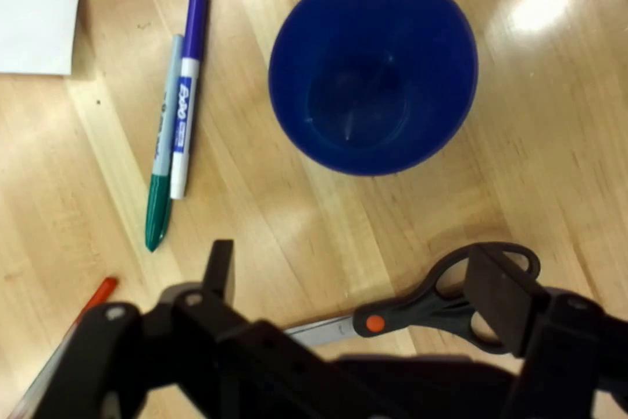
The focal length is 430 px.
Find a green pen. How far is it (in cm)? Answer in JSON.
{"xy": [159, 199], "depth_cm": 28.0}
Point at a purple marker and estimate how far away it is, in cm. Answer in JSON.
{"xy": [182, 160], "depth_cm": 27.4}
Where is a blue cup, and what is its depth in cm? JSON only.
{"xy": [373, 66], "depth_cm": 25.7}
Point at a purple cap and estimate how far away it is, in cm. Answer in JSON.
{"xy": [192, 22], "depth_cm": 26.1}
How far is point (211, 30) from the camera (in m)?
0.270
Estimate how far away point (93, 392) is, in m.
0.081
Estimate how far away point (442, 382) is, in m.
0.088
